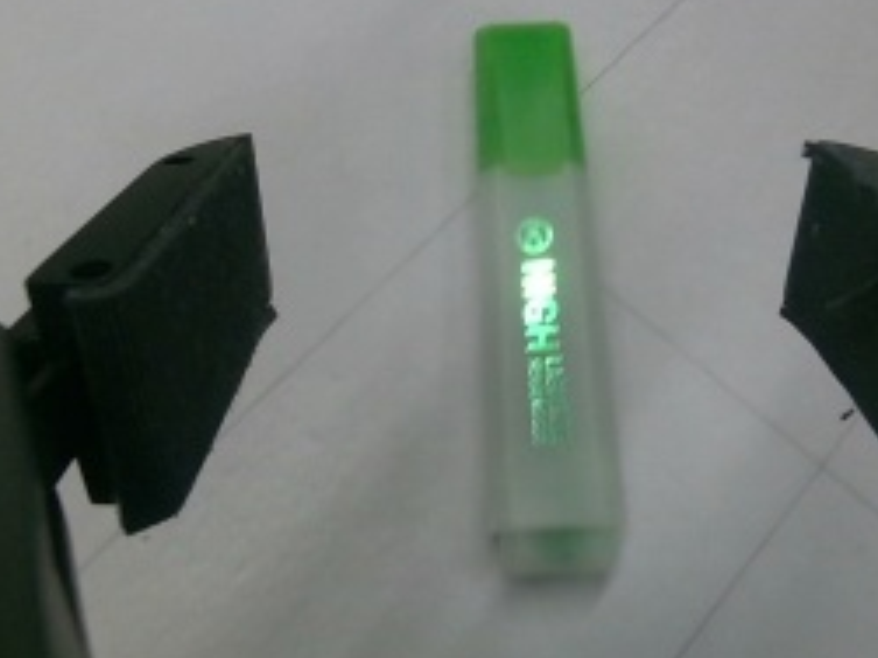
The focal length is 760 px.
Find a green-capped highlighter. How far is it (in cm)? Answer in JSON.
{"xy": [554, 442], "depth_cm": 14.1}
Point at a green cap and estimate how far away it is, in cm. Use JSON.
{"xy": [522, 54], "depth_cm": 17.6}
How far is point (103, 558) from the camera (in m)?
0.15
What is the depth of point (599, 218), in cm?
17.4
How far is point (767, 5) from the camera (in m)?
0.20
